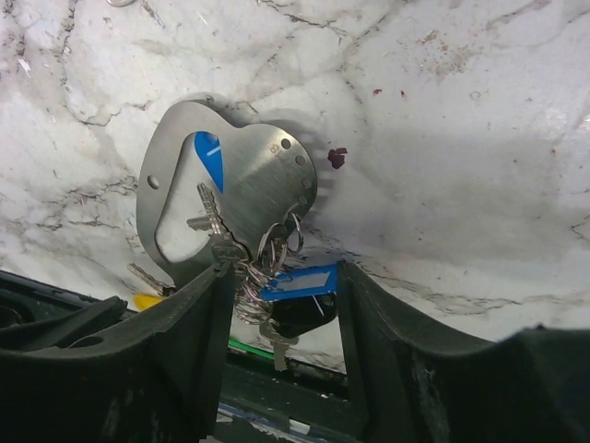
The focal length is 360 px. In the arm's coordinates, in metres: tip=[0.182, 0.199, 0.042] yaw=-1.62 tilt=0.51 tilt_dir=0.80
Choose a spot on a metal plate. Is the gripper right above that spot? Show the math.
Metal plate: pixel (271, 177)
Going straight down, the gripper lands at: (310, 233)
Error right in the image: about -0.014 m
Error up in the image: about 0.031 m
Image right, in the arm's axes = (cos(yaw), sin(yaw)) = (cos(-1.62), sin(-1.62)) = (-0.049, -0.999)
Image up, in the arm's axes = (-sin(yaw), cos(yaw)) = (0.999, -0.049)
Move = error right * image right + error up * image up = -0.014 * (-0.049, -0.999) + 0.031 * (0.999, -0.049) = (0.032, 0.012) m
Target = tip + move = (0.182, 0.199) + (0.032, 0.012) = (0.214, 0.211) m
Length of the move = sqrt(0.032^2 + 0.012^2) = 0.034 m
Lined up (within 0.02 m)? 0.034 >= 0.02, so no
